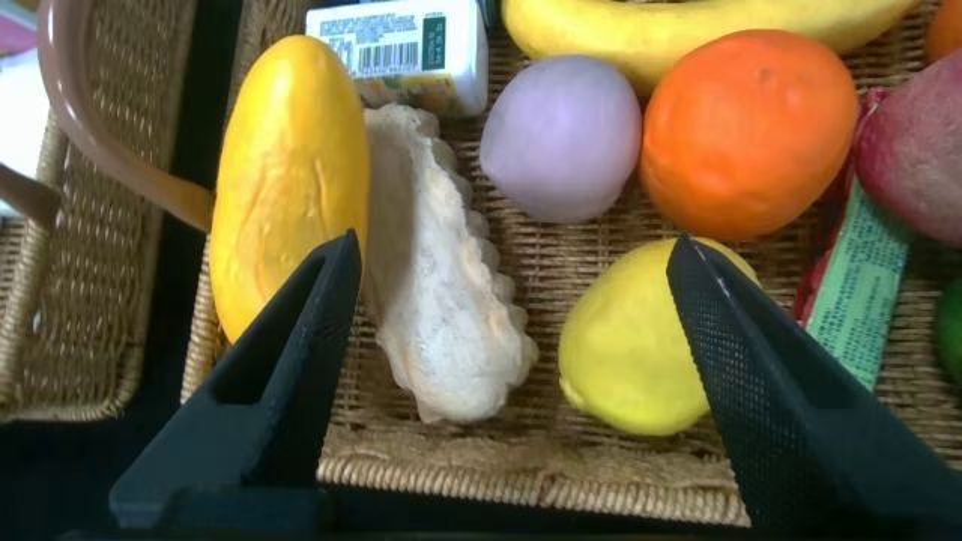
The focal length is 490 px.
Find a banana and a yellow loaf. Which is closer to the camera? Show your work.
Banana: pixel (639, 36), depth ≈ 20.0 cm
Yellow loaf: pixel (295, 160), depth ≈ 15.5 cm
Compare the depths: 15.5 < 20.0
Closer to the camera: yellow loaf
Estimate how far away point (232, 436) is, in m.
0.070
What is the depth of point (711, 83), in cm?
16.1
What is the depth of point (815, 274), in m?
0.194
